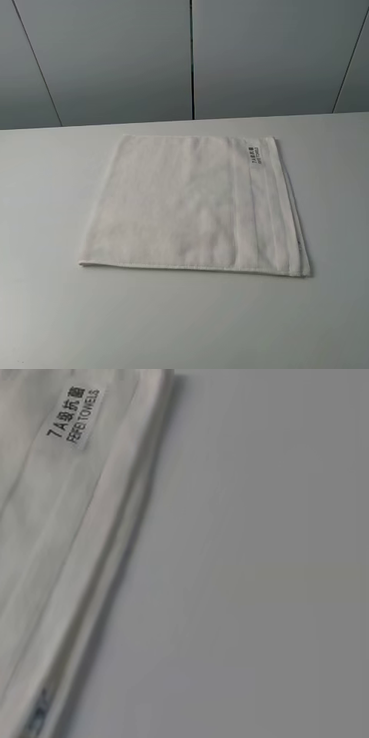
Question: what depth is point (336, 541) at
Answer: 48.5 centimeters

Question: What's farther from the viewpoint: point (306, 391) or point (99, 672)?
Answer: Point (306, 391)

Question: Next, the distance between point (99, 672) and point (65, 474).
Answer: 13.8 centimeters

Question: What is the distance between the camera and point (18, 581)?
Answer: 46.3 centimeters

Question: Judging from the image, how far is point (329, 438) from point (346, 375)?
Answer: 6.3 centimeters

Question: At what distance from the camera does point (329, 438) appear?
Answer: 53.9 centimeters

